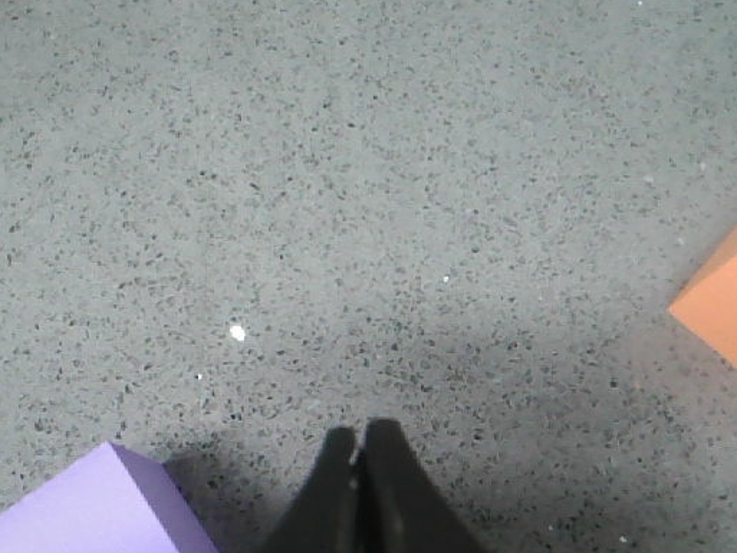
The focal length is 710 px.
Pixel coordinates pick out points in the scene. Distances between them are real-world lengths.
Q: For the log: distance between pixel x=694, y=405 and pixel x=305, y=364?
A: 0.146 meters
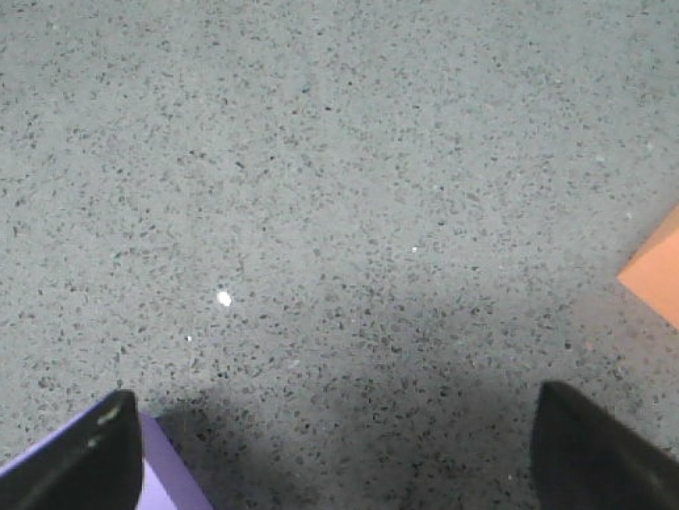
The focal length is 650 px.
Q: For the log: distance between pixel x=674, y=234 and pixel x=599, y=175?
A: 0.069 meters
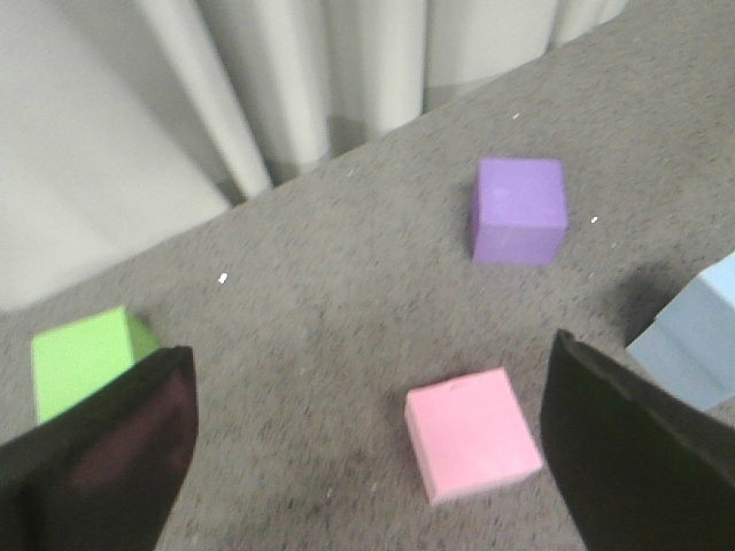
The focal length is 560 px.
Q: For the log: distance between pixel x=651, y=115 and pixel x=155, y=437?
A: 0.541 meters
